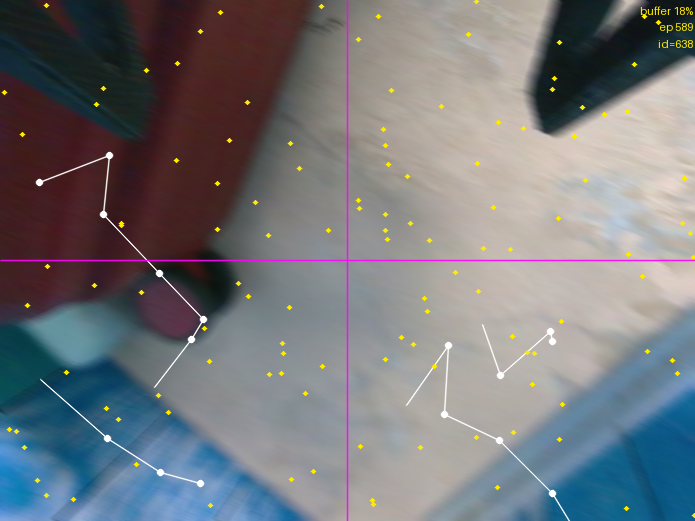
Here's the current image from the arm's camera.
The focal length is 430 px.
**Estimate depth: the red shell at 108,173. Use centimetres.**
16.2

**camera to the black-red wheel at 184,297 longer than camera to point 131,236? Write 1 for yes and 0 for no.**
1

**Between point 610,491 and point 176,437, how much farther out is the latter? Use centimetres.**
10.4

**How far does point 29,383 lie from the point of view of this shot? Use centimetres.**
35.5

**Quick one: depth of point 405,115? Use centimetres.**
24.5

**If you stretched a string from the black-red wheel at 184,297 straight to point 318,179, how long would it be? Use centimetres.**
11.5

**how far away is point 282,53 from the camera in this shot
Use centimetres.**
23.9

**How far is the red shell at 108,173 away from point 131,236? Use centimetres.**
3.4

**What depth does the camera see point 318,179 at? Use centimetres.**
27.3

